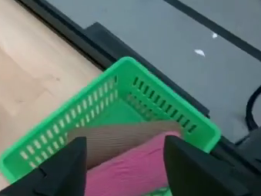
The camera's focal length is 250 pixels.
depth from camera for point (145,168)
Report lengths in mm. Return JSON.
=> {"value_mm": 184}
the magenta-pink cylinder at pixel (124,177) further from lens than the brownish cylinder at pixel (111,139)
Return JSON.
=> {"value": false}
Report the depth value at point (97,95). Report lengths in mm. Return JSON.
=> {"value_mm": 234}
How far into the scene is point (116,139), counting from the camera? Report lengths in mm. Return JSON.
=> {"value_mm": 216}
Please determine whether point (182,99) is closer to the camera than point (55,190). Return JSON.
=> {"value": false}
Depth to point (78,38), please. Report lengths in mm. Return JSON.
=> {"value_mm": 293}
Give the 3D distance separating the magenta-pink cylinder at pixel (124,177) and the brownish cylinder at pixel (111,139). Report lengths in mm. Return JSON.
=> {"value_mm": 40}
Camera-to-point (13,13) range? Report lengths in mm. Return JSON.
=> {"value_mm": 319}
